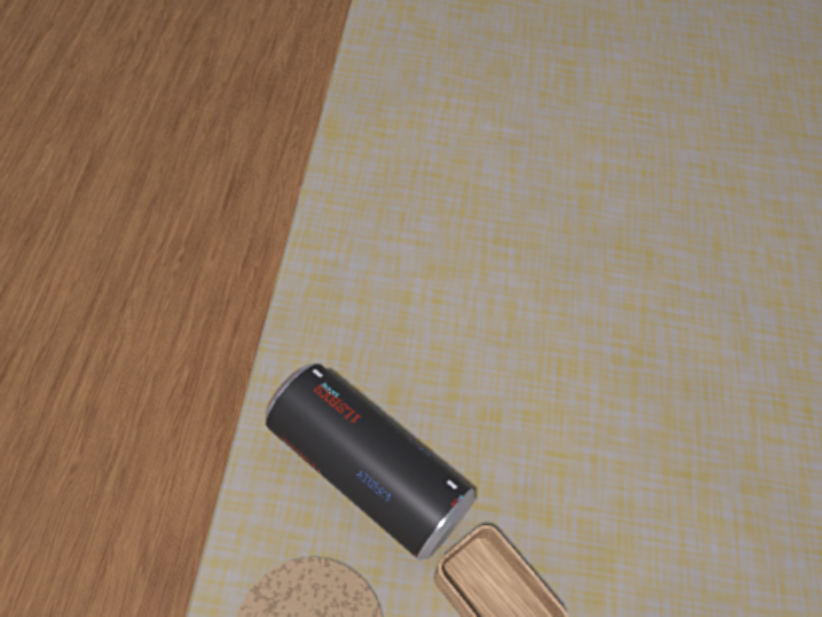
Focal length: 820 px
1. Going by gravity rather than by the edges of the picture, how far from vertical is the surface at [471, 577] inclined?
90 deg
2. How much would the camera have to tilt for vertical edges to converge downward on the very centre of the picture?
32 deg
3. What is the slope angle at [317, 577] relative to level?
0 deg
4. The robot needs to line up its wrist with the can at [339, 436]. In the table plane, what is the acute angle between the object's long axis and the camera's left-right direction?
40 deg
